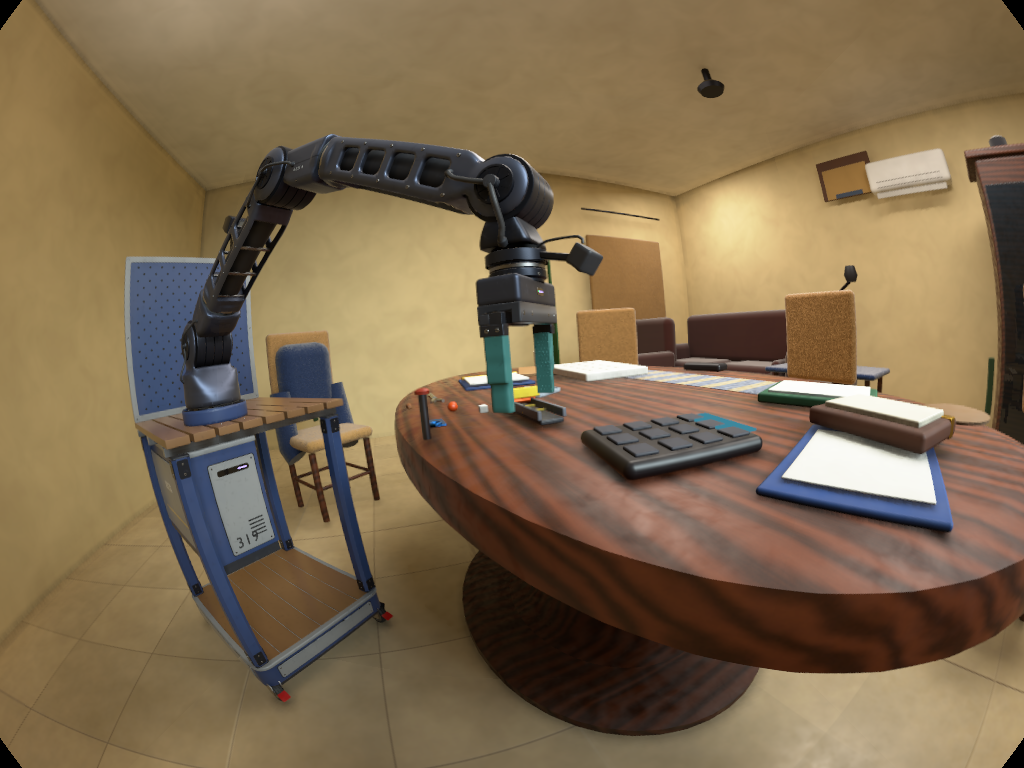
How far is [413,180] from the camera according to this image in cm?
39.7

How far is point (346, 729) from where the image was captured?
2.093 ft

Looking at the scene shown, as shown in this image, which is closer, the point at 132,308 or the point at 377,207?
the point at 132,308

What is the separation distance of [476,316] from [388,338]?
105.7 cm

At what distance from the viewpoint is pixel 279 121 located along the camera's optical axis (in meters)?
2.339

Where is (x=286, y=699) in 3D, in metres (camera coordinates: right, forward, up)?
(-0.647, 0.664, -0.906)

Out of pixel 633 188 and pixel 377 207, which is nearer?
pixel 377 207

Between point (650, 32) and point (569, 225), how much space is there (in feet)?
9.749

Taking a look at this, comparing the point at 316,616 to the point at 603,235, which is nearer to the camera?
the point at 316,616

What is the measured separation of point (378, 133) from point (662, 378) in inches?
141.12

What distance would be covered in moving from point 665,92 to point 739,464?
11.945ft

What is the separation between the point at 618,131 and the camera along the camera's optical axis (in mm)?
3323

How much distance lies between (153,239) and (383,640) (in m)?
3.716

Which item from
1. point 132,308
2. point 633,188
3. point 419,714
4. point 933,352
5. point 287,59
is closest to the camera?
point 419,714

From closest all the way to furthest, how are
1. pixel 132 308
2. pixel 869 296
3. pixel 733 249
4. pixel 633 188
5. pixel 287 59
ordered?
pixel 132 308 → pixel 287 59 → pixel 869 296 → pixel 733 249 → pixel 633 188

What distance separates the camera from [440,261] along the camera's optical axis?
4.143 m

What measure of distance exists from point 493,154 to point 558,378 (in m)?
3.580

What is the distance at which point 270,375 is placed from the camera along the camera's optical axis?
2013mm

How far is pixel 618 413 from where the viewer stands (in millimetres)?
768

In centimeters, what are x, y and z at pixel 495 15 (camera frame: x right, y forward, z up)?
(-10.9, 162.7, 243.9)

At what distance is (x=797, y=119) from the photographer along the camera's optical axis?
2413mm

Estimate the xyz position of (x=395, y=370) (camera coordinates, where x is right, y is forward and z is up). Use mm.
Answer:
(-1311, 4085, 152)

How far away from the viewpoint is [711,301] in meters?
5.001
